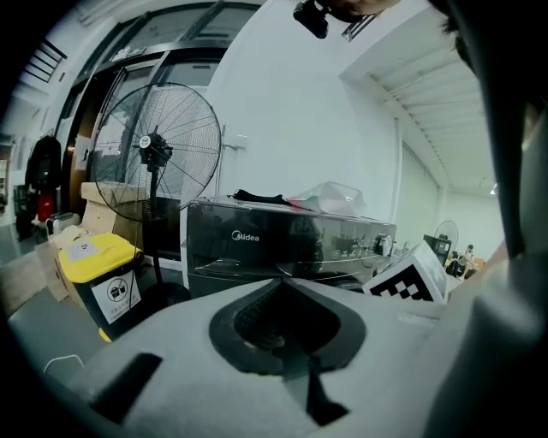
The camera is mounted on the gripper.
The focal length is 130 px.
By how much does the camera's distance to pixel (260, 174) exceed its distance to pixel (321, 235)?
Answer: about 67.7 cm
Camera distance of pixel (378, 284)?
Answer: about 9.9 cm
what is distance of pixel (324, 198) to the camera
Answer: about 31.1 cm
